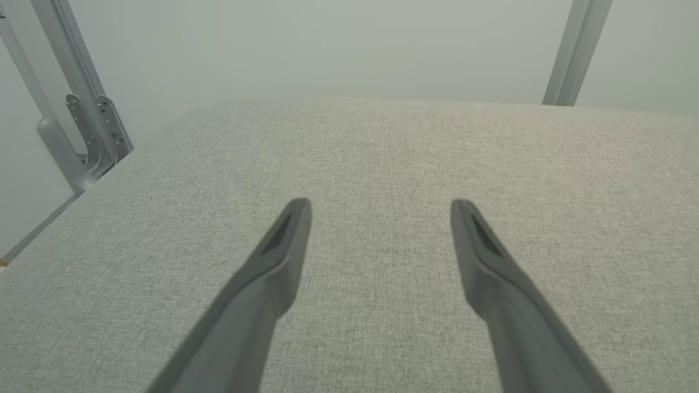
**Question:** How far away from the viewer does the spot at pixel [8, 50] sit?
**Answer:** approx. 599 mm

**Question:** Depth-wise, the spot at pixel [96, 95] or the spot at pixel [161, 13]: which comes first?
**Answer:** the spot at pixel [161, 13]

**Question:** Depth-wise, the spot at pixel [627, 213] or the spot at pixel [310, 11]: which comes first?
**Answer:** the spot at pixel [627, 213]

